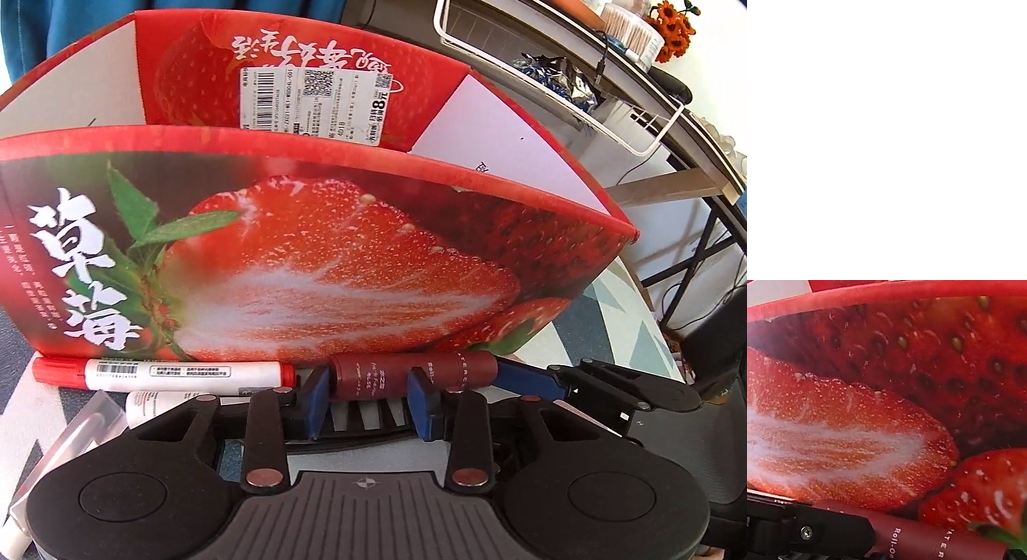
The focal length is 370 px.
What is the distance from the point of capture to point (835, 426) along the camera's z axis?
152 millimetres

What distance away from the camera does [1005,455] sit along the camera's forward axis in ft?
0.397

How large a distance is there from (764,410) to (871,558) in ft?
0.280

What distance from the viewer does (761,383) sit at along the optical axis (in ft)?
0.520

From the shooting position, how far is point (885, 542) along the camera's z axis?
156mm

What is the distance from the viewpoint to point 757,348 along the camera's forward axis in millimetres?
146

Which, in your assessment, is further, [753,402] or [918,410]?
[753,402]

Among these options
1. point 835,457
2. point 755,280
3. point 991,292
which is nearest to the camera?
point 991,292

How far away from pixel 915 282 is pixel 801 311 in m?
0.044

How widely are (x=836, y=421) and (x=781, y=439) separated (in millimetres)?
43

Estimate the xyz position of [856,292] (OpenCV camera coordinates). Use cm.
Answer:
(-1.0, -4.0, 11.1)

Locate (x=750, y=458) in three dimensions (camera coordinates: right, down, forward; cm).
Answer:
(-8.1, 2.0, 20.5)

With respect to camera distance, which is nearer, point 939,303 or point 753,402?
point 939,303

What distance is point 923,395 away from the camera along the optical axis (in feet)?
0.401

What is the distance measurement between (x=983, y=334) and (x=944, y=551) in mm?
91

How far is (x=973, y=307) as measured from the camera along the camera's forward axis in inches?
3.77

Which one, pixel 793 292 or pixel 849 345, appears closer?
pixel 849 345

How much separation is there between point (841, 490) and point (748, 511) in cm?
9.3

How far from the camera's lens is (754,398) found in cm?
16.8

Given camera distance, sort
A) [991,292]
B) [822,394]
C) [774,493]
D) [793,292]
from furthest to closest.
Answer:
1. [793,292]
2. [774,493]
3. [822,394]
4. [991,292]

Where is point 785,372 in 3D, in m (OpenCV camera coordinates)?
(-0.042, -0.020, 0.146)

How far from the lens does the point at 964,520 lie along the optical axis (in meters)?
0.153
